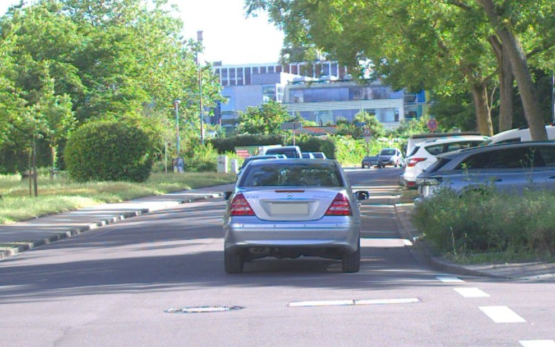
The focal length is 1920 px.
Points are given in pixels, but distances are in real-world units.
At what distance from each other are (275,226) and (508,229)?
473cm

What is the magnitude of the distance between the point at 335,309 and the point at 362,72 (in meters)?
54.3

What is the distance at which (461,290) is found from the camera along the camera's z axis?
20458 mm

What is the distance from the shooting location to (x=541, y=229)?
25246 mm

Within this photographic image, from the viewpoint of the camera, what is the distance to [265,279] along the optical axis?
22958 millimetres

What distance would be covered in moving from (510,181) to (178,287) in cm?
907

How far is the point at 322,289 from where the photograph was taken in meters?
21.3

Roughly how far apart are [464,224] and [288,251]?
16.8 ft

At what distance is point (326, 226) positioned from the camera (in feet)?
73.9

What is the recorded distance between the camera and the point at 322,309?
18.1 meters

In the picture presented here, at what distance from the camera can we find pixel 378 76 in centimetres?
7102

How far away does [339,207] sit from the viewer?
22570 mm

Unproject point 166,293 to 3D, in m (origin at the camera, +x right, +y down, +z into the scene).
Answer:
(-1.22, 1.30, 21.10)

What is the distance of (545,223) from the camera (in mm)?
25487

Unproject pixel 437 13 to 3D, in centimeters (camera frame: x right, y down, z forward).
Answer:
(458, -454, 5490)

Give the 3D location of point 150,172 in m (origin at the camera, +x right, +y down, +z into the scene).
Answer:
(-5.27, -0.06, 80.03)
